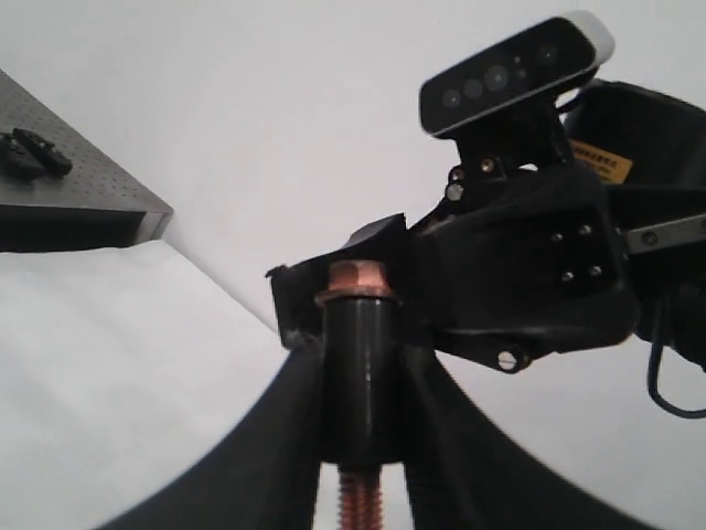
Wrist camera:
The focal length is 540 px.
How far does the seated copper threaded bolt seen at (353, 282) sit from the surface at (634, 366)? 69.2 centimeters
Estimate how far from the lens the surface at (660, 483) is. 69.0 centimeters
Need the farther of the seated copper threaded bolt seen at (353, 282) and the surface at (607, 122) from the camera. The surface at (607, 122)
